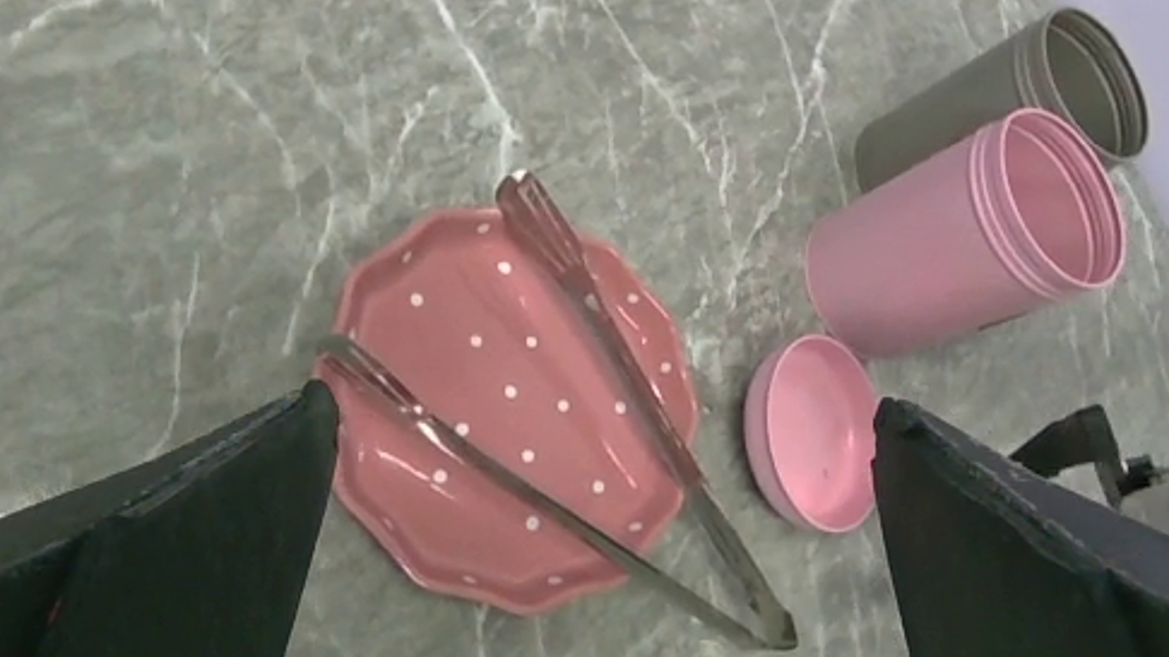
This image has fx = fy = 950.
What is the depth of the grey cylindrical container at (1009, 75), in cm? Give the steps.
Real span: about 15.0 cm
Edges: (898, 106), (1137, 81)
Apparent span = sqrt((1137 - 898)^2 + (106 - 81)^2) = 240 px
Depth = focal length * real span / apparent span = 950 * 15.0 / 240 = 59.4 cm
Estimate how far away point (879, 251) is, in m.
0.56
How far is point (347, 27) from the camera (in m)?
0.49
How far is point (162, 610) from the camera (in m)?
0.10
